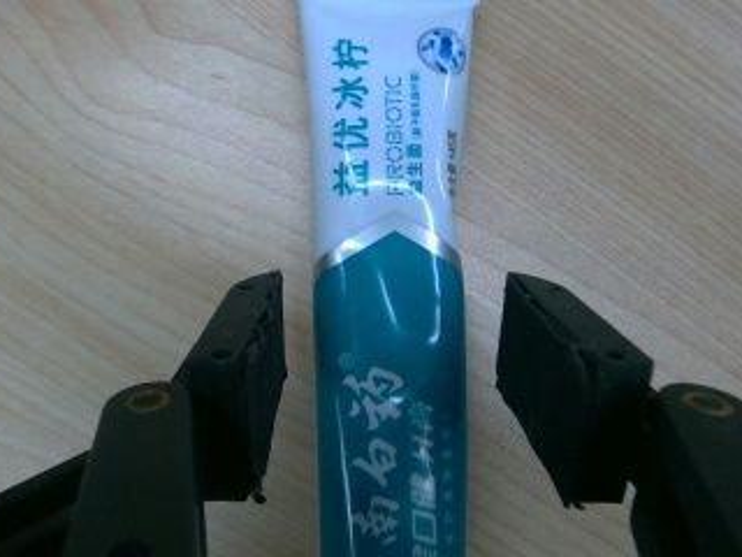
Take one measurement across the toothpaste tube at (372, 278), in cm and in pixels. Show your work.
Actual size ≈ 3.2 cm
Endpoints: (316, 278), (460, 278)
Apparent size = 460 - 316 = 144 px
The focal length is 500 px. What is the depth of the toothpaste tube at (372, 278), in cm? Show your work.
Distance = focal length × actual size / apparent size = 500 × 3.2 / 144 = 11.1 cm
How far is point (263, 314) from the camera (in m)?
0.086
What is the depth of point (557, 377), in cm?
7.9
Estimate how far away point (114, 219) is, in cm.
12.9
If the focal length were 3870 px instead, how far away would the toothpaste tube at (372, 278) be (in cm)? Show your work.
Distance = focal length × actual size / apparent size = 3870 × 3.2 / 144 = 86.0 cm
